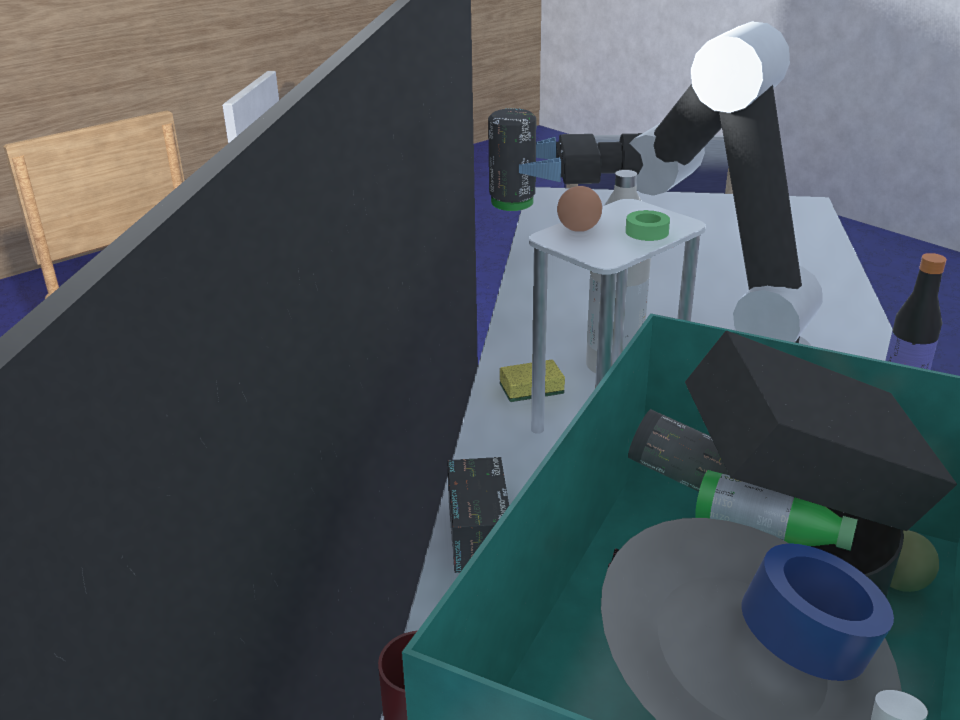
- Check which of the box at pixel x=815, y=434 and the bottle at pixel x=919, y=318 is farther from the camera.
- the bottle
- Is it the case that the jar at pixel x=508, y=156 is closer to the camera than the spot at pixel x=604, y=511? Write 1 for yes and 0 for no.
- 0
- Calculate the distance from the bottle at pixel x=919, y=318 to the jar at pixel x=508, y=156.
- 0.66 meters
- Verify: the sponge at pixel x=521, y=381 has smaller depth from the camera than the spot at pixel x=525, y=652. Write 1 for yes and 0 for no.
- 0
- Quick one: depth of the spot at pixel x=825, y=13?
- 3.76 meters
- Straight-line distance, the box at pixel x=815, y=434 to the sponge at pixel x=521, y=381?
- 0.60 meters
